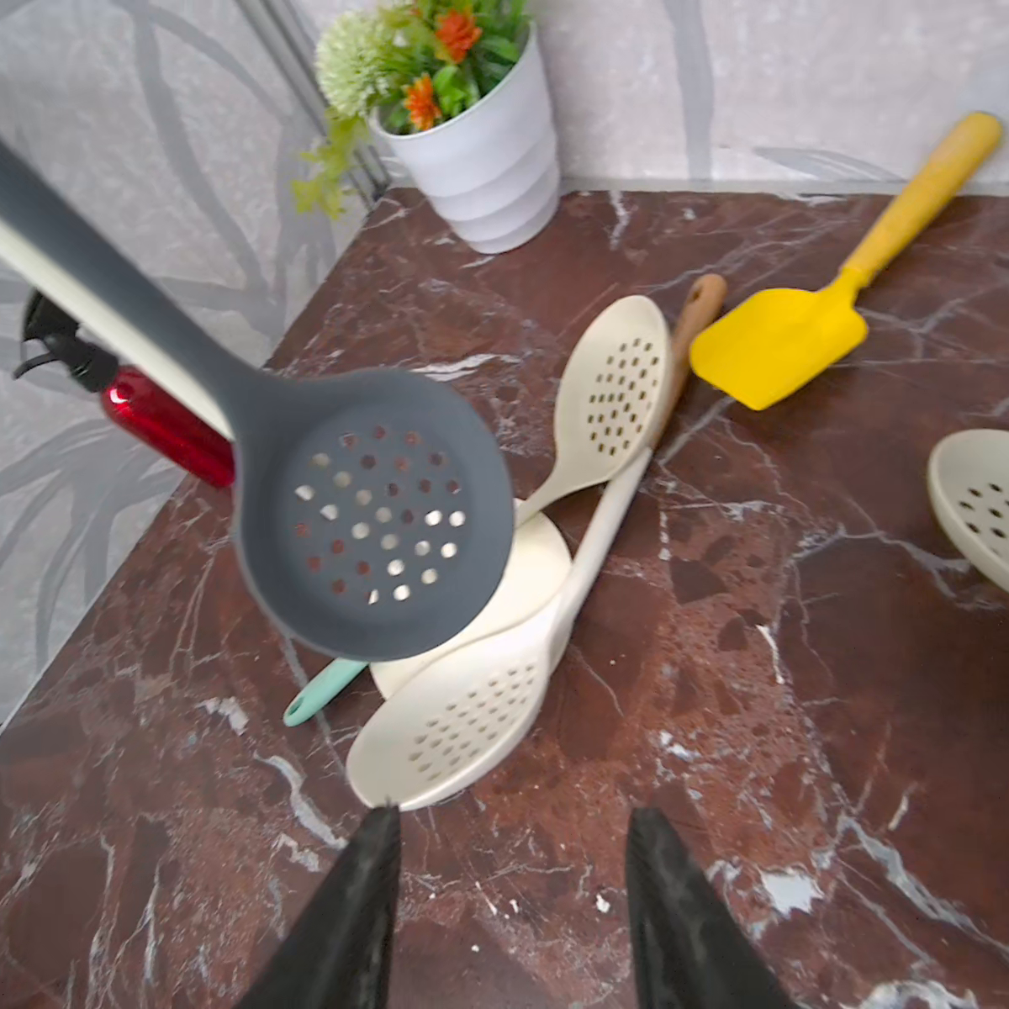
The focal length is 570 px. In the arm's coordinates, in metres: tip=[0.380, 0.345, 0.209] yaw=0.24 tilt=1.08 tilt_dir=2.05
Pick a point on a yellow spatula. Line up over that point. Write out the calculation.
Yellow spatula: at (786, 334)
Spot straight below the gripper: (690, 872)
Gap right in the picture: about 0.099 m
Gap up in the picture: about 0.248 m
Picture right, in the arm's axes = (cos(yaw), sin(yaw)) = (cos(0.24), sin(0.24)) = (0.971, 0.238)
Picture up, in the arm's axes = (-sin(yaw), cos(yaw)) = (-0.238, 0.971)
Move = gap right * picture right + gap up * picture up = 0.099 * (0.971, 0.238) + 0.248 * (-0.238, 0.971) = (0.037, 0.264) m
Goal = tip + move = (0.380, 0.345) + (0.037, 0.264) = (0.417, 0.609) m
Distance to move = sqrt(0.037^2 + 0.264^2) = 0.267 m
Lined up already (within 0.02 m)? 0.267 >= 0.02, so no
